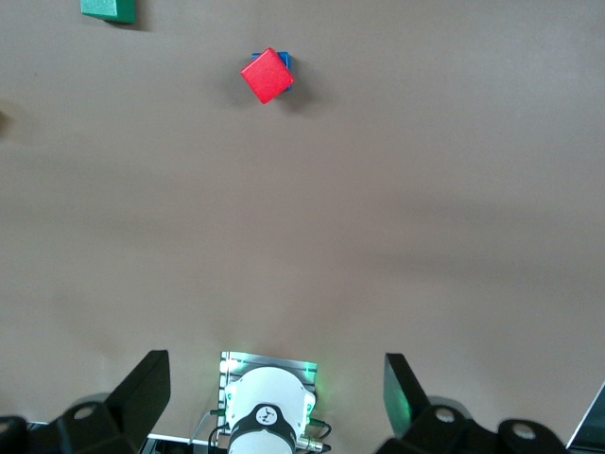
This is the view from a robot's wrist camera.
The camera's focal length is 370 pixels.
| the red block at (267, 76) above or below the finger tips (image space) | above |
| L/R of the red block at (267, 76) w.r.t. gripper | left |
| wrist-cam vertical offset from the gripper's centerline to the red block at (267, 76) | up 0.215 m |
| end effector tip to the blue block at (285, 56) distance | 0.443 m |
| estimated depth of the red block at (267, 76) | 0.457 m |
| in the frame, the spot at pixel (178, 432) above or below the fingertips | below |
